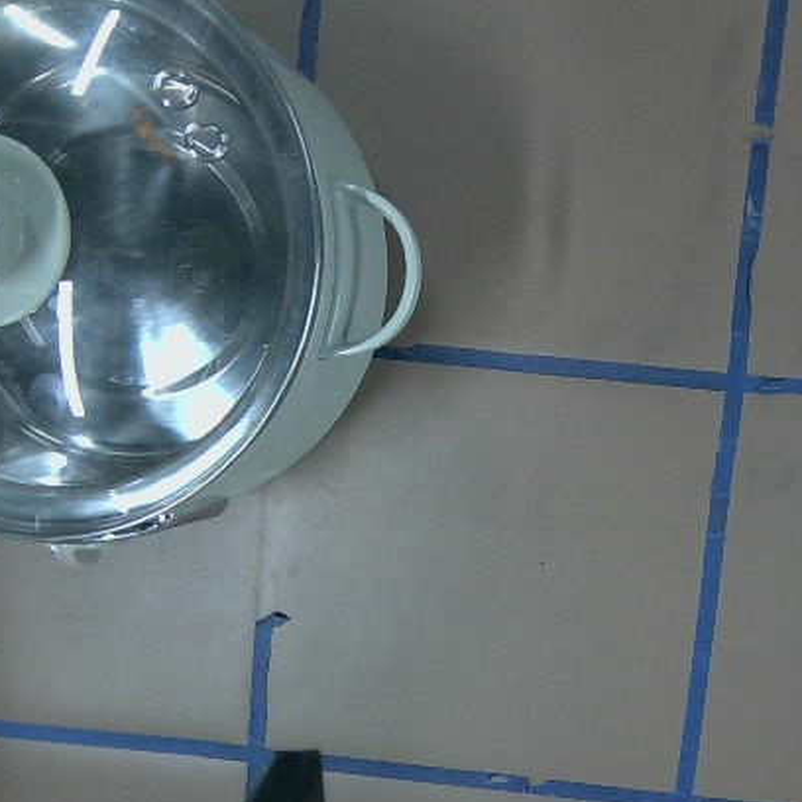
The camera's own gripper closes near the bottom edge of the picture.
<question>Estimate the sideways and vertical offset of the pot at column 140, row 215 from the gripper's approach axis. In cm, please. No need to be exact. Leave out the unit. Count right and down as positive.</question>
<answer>-19, -13</answer>
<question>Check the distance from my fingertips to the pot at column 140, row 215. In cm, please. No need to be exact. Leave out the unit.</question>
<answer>36</answer>
